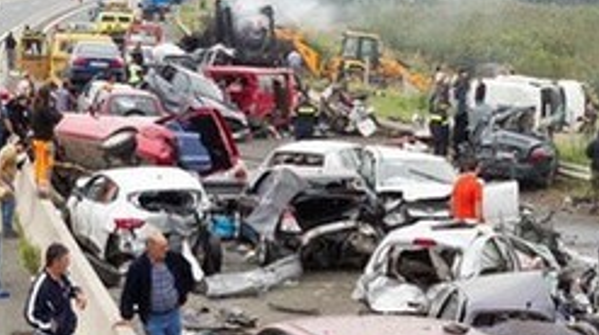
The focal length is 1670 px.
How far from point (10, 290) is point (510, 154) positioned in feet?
47.4

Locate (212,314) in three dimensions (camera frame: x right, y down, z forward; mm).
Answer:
(-1019, 1712, 19472)

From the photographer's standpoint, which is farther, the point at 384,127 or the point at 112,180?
the point at 384,127

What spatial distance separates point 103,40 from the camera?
45875mm

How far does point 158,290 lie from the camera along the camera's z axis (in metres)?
14.1

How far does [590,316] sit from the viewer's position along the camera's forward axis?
16.7m

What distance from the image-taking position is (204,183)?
2548 centimetres

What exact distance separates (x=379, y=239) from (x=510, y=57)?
51433 millimetres

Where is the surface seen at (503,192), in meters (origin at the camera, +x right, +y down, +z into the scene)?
(2.87, 0.36, 23.45)

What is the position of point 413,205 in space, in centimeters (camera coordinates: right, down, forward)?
(165, 54, 2416)

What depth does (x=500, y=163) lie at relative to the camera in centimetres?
3185

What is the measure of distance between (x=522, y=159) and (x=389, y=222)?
28.5ft

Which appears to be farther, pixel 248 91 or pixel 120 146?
pixel 248 91

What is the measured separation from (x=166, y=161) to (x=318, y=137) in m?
14.0

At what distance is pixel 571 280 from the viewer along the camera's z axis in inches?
717

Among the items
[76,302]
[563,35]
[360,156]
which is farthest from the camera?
[563,35]

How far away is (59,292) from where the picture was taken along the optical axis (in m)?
13.8

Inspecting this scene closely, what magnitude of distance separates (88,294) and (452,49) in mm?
63069

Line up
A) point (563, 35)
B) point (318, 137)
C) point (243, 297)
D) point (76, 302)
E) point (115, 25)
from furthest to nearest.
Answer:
point (563, 35) → point (115, 25) → point (318, 137) → point (243, 297) → point (76, 302)

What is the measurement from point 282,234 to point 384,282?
3.92 metres

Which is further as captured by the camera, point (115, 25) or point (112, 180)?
point (115, 25)

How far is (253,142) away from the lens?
3942 centimetres

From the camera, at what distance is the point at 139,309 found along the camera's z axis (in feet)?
46.4
